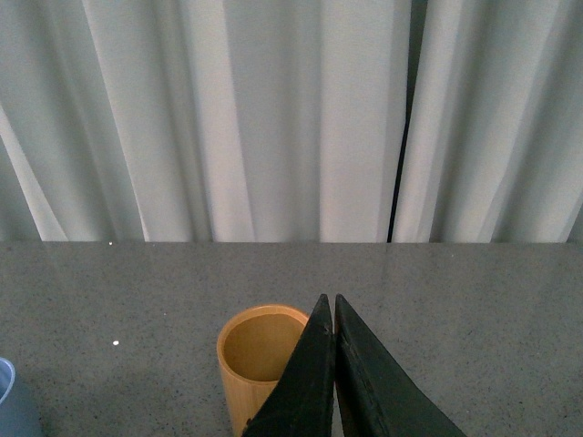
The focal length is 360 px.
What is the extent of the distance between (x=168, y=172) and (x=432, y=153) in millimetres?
425

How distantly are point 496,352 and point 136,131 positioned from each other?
57.9cm

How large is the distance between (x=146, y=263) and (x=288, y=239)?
0.253 metres

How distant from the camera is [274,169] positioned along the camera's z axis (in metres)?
0.595

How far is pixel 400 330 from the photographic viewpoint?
0.468 m

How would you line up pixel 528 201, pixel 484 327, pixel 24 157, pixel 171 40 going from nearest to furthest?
pixel 484 327, pixel 171 40, pixel 24 157, pixel 528 201

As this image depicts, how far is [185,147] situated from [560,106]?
0.602 meters

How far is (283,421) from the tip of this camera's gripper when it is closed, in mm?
43

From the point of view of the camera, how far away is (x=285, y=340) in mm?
323

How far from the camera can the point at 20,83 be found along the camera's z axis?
1.665ft

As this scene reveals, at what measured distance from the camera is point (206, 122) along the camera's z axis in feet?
1.820

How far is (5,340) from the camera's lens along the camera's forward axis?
465mm

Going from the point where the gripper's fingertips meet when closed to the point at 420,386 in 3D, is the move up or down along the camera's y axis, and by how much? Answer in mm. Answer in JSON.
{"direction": "down", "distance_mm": 156}

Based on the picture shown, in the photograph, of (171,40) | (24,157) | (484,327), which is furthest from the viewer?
(24,157)

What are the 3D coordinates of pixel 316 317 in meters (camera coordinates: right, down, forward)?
(0.006, 0.023, 0.088)

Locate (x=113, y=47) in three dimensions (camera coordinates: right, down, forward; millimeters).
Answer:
(-238, -234, 479)

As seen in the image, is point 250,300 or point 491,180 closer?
point 250,300

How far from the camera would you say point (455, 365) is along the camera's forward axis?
418 millimetres

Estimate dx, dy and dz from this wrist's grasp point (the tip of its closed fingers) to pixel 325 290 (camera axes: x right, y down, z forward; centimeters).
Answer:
(4.3, 7.9, 44.2)

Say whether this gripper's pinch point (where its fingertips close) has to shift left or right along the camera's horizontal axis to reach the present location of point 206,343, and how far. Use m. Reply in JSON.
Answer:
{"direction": "left", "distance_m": 0.115}

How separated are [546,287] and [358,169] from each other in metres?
0.334

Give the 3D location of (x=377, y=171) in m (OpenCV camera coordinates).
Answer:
(0.137, -0.082, 0.581)

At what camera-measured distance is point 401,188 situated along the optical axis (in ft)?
2.032

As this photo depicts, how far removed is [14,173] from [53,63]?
0.223 metres

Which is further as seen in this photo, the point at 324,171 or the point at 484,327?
the point at 324,171

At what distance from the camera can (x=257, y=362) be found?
1.090 ft
